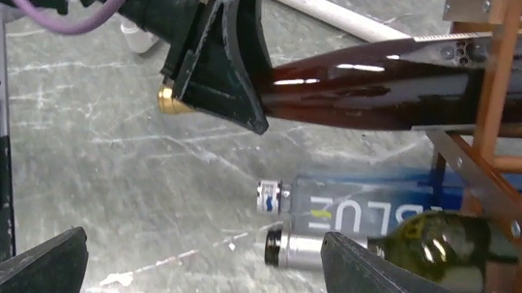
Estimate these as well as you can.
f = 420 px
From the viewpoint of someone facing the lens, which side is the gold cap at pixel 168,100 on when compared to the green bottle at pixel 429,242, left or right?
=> right
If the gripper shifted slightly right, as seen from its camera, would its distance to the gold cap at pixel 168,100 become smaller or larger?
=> larger
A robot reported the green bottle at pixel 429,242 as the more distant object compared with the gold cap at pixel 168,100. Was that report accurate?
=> no
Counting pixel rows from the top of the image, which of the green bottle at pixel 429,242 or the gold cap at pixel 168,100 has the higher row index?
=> the green bottle
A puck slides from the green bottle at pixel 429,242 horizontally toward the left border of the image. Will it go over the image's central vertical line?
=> yes
